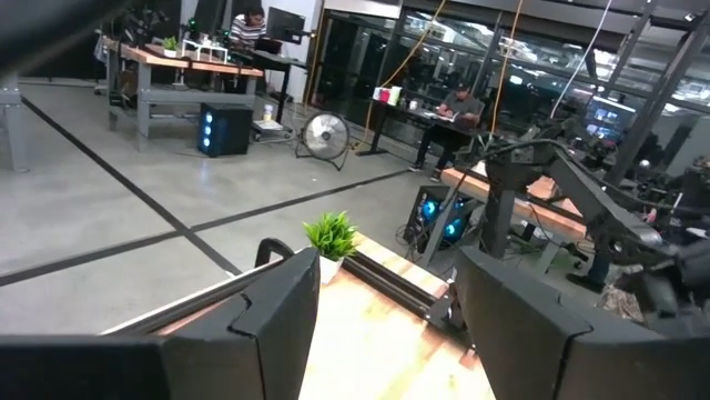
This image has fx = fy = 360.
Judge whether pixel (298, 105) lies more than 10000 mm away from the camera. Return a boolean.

False

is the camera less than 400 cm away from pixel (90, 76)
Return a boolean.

False

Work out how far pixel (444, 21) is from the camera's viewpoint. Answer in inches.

The estimated depth of pixel (444, 21) from the camera is 194.1 in.

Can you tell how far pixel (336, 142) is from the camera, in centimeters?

The range from the camera to pixel (336, 142) is 479.6 cm.

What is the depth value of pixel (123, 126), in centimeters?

Looking through the camera, pixel (123, 126) is about 423.9 cm away.

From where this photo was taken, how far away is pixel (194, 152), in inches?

The depth of pixel (194, 152) is 161.4 in.

